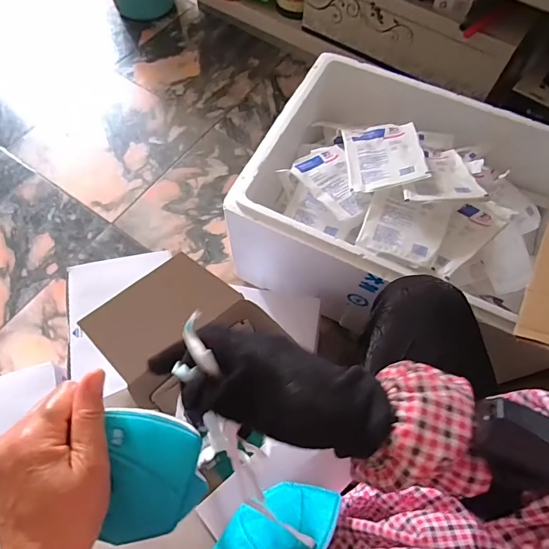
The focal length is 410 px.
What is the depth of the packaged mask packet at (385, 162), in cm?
73.9
